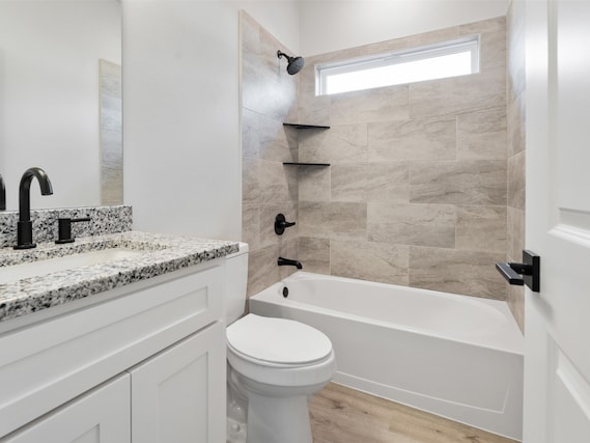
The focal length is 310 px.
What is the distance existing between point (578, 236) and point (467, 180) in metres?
1.89

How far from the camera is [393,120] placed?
7.65ft

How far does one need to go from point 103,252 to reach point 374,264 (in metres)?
1.90

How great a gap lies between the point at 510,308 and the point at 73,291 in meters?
2.24

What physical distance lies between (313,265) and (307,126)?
1.17 meters

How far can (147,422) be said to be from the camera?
0.74m

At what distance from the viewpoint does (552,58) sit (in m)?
0.53

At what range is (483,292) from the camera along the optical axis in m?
2.11

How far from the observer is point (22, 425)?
1.74ft

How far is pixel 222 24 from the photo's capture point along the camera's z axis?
1825 mm

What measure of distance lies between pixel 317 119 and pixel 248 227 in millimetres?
1174

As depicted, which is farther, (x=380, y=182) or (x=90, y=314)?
(x=380, y=182)

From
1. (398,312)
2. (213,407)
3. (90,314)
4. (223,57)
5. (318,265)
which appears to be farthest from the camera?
(318,265)

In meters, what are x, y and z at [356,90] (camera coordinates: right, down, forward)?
(0.49, -1.04, 2.44)

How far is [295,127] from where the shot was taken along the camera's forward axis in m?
2.56

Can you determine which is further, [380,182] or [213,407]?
[380,182]

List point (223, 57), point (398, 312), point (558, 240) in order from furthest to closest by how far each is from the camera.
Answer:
point (398, 312) > point (223, 57) > point (558, 240)

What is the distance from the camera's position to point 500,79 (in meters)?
2.01

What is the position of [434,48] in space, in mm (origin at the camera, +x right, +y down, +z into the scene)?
(1038, -1283, 2268)

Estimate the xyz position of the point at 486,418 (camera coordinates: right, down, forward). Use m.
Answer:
(0.95, 0.97, 1.51)

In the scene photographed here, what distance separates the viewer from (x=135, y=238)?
1.14 meters

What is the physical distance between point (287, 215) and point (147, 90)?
1.40 meters

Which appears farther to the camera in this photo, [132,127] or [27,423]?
[132,127]
